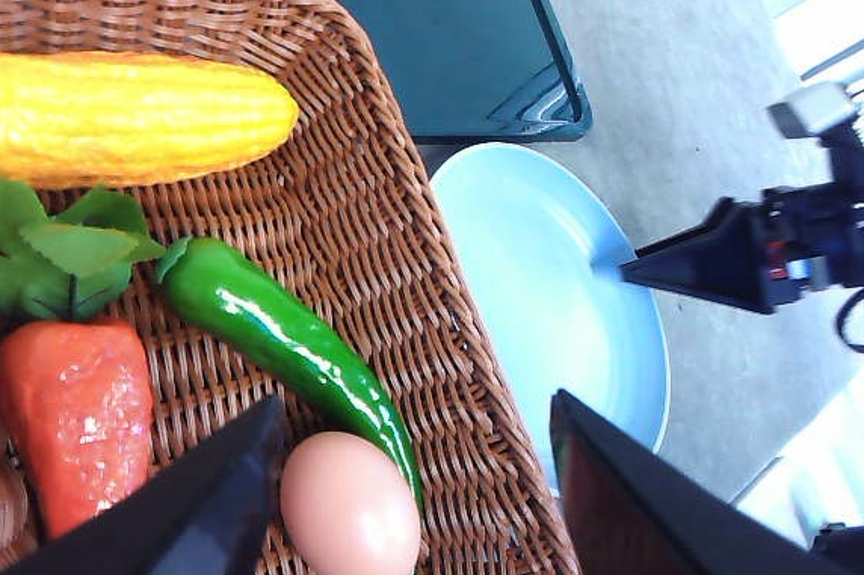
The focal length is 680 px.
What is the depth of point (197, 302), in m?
0.241
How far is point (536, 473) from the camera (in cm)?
27.8
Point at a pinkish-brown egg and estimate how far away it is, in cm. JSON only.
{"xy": [351, 518], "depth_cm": 23.5}
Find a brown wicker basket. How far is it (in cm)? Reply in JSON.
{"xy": [337, 215], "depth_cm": 30.7}
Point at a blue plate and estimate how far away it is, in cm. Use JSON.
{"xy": [543, 249], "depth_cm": 43.8}
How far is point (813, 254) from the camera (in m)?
0.388
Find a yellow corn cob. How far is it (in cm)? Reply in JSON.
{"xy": [65, 118], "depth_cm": 21.3}
